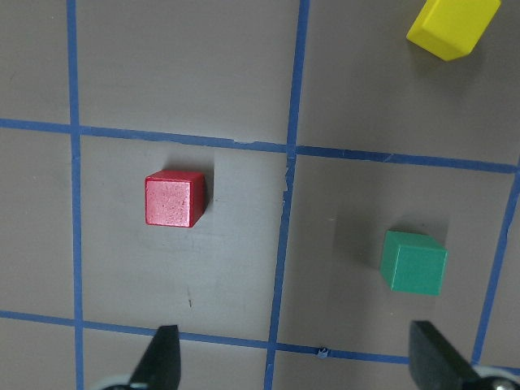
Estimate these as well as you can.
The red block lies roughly 0.24 metres from the fingertips.
